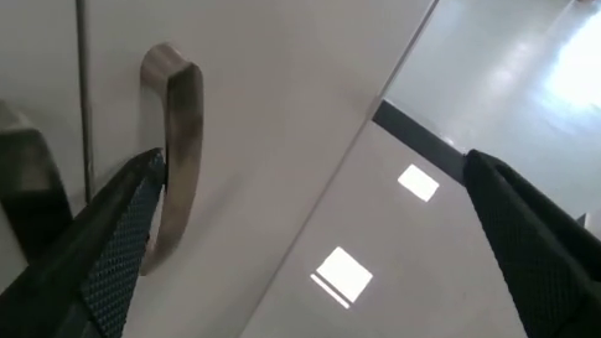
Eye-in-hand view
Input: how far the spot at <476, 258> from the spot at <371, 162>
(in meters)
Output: 0.406 meters
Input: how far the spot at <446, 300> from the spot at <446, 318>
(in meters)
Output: 0.052 meters
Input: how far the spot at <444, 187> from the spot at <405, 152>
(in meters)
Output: 0.167 meters
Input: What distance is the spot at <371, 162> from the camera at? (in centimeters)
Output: 127.7 centimeters
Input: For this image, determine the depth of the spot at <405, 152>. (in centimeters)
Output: 137.9 centimeters
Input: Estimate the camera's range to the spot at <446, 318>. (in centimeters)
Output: 98.6 centimeters
